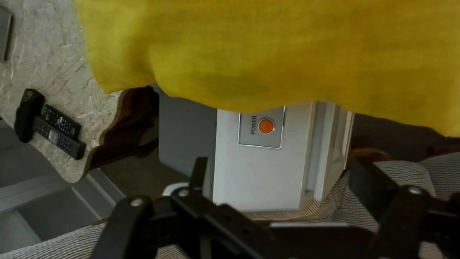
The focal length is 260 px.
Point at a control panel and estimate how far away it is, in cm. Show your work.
Pixel: (257, 140)
Edge pixels: (238, 123), (283, 128)
Apparent size = sqrt((283 - 238)**2 + (128 - 123)**2) = 45 px
True size ~ 4.8 cm
Distance from the camera = focal length * true size / apparent size = 260 * 4.8 / 45 = 27.7 cm
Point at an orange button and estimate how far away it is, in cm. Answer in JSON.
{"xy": [266, 126], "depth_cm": 28.3}
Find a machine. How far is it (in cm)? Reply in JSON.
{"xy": [257, 176], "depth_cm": 30.1}
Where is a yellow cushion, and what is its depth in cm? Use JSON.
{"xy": [269, 54], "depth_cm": 15.8}
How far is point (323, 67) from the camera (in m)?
0.16
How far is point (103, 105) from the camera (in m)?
0.70
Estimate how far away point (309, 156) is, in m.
0.29
